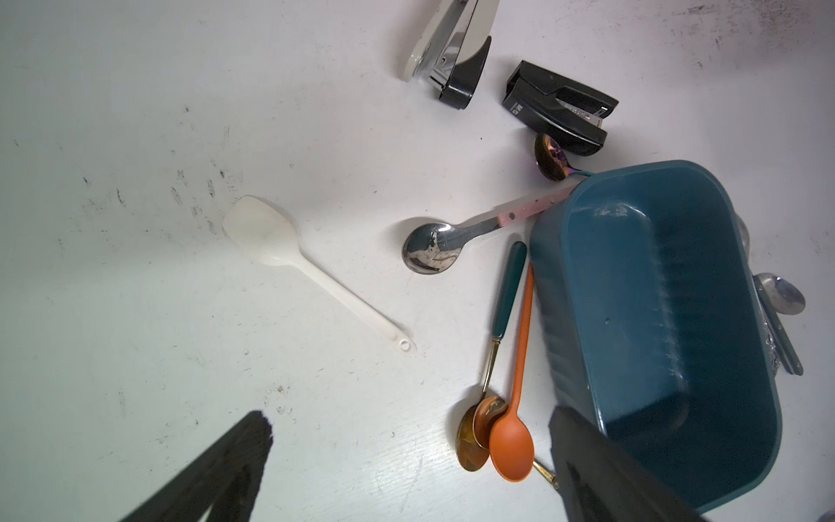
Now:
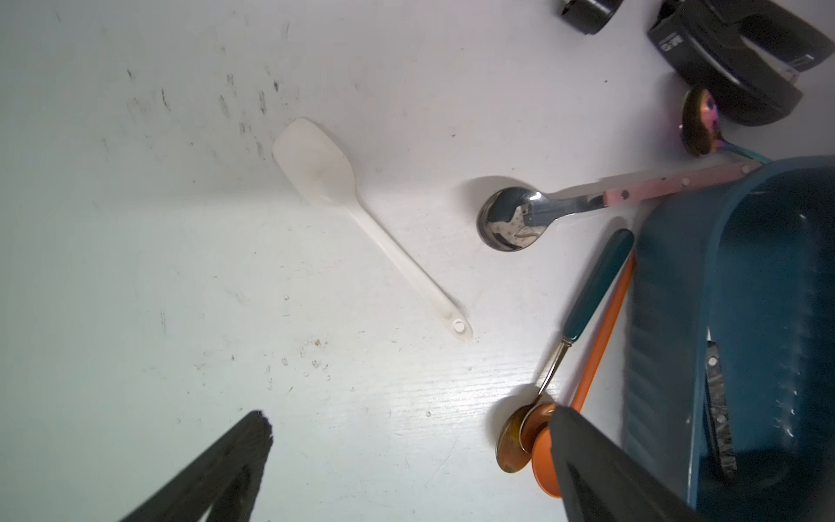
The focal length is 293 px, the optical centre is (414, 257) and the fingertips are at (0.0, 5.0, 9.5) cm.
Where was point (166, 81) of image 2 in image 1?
[121, 182]
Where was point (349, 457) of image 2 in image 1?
[323, 498]
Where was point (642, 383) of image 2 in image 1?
[561, 361]
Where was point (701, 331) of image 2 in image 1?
[577, 306]
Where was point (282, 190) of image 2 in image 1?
[234, 257]
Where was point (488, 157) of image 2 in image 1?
[405, 204]
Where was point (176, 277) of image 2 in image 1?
[134, 353]
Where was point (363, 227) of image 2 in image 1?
[310, 276]
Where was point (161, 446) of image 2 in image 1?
out of view
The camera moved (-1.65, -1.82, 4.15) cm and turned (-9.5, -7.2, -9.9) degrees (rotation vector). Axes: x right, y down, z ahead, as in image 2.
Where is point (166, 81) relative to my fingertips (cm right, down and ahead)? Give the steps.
Match in image 1: (121, 182)
Lens distortion: small
Without the rotation = (121, 182) rotated by (9.5, 7.2, 9.9) degrees = (190, 93)
Parallax in x = 190 - 166 = 24 px
Pixels from centre = 190 - 414 = -224 px
Depth = (focal length * move right - pixels from centre * move ahead) / parallax = (293 * (-1.65) - (-224) * 4.15) / 24 = (-483.45 - (-929.6)) / 24 = 446.15 / 24 = 18.6 cm
Right of the camera: about -15.8 cm
Down from the camera: about -10.5 cm
From the fingertips = (right, down, depth) - fingertips = (-15.8, -10.5, 18.6) - (0.0, 5.0, 9.5) = (-15.8, -15.5, 9.1) cm
Between the fingers? no
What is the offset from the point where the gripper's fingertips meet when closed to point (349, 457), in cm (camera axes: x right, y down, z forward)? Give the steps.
Match in image 1: (323, 498)
Lens distortion: small
Without the rotation = (323, 498) rotated by (9.5, 7.2, 9.9) degrees = (339, 406)
Parallax in y = 406 - 457 = -51 px
Pixels from centre = 406 - 257 = 149 px
Depth = (focal length * move down - pixels from centre * move ahead) / parallax = (293 * (-1.82) - 149 * 4.15) / (-51) = (-533.26 - 618.35) / (-51) = -1151.61 / (-51) = 22.6 cm
Right of the camera: about -5.0 cm
Down from the camera: about 14.5 cm
From the fingertips = (right, down, depth) - fingertips = (-5.0, 14.5, 22.6) - (0.0, 5.0, 9.5) = (-5.0, 9.5, 13.1) cm
Between the fingers? no
